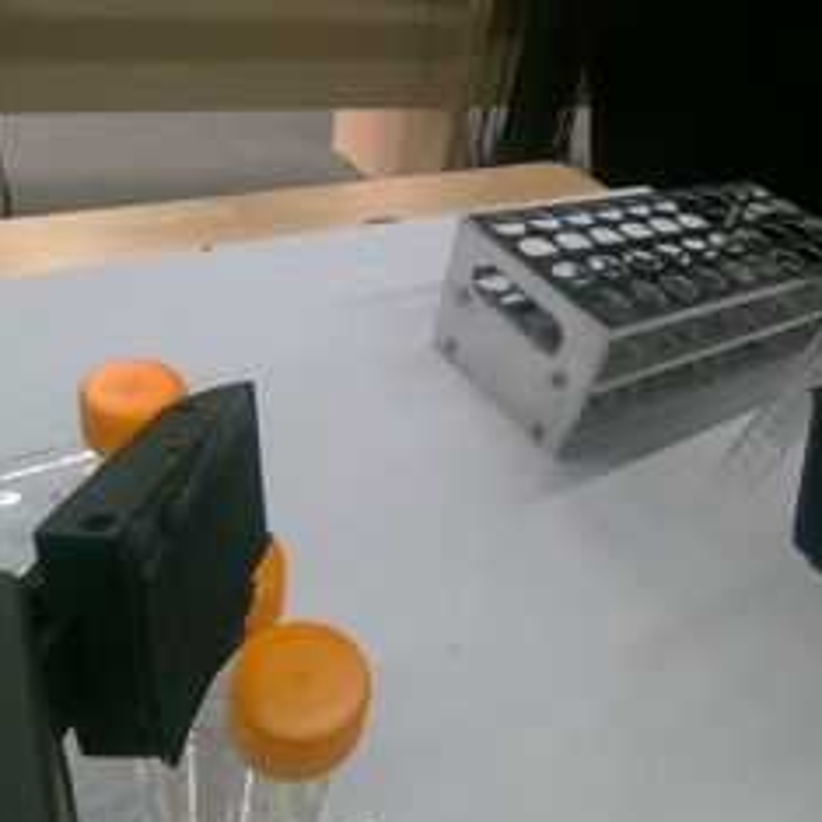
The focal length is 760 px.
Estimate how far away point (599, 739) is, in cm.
24.7
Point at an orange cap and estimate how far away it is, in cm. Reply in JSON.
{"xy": [302, 676], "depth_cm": 11.2}
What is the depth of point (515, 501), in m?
0.326
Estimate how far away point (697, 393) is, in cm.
40.1
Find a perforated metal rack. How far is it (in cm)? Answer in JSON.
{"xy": [631, 306], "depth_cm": 32.5}
